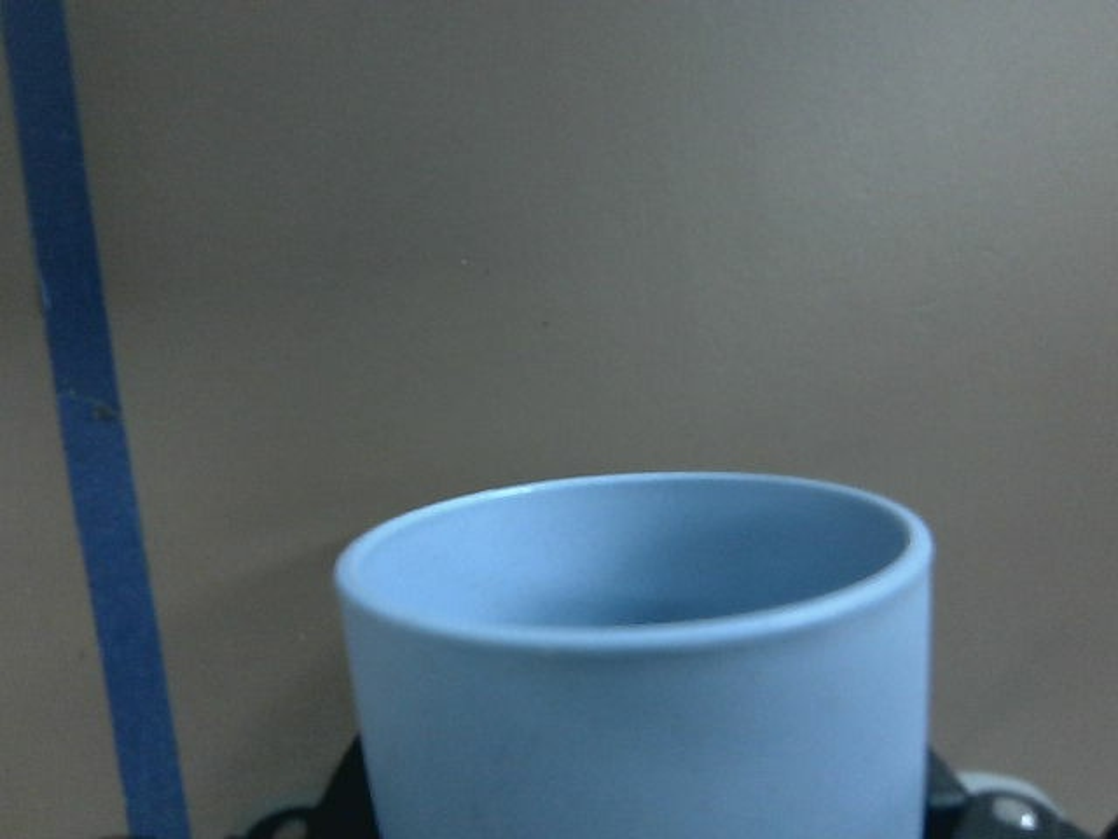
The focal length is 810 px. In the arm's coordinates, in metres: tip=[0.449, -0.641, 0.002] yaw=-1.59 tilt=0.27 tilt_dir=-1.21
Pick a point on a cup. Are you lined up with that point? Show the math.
Cup: at (657, 654)
Going straight down, the gripper lands at: (613, 703)
Gap right in the image ≈ -0.017 m (measured parallel to the ground, though from here the point appears right of the landing spot)
Gap up in the image ≈ 0.032 m
Image right, in the arm's axes = (cos(yaw), sin(yaw)) = (cos(-1.59), sin(-1.59)) = (-0.019, -1.000)
Image up, in the arm's axes = (-sin(yaw), cos(yaw)) = (1.000, -0.019)
Move = gap right × image right + gap up × image up = -0.017 × (-0.019, -1.000) + 0.032 × (1.000, -0.019) = (0.032, 0.016) m
Target = tip + move = (0.449, -0.641) + (0.032, 0.016) = (0.481, -0.625) m
Distance to move = √(0.032² + 0.016²) = 0.036 m
Lined up (within 0.02 m)? 0.036 ≥ 0.02, so no
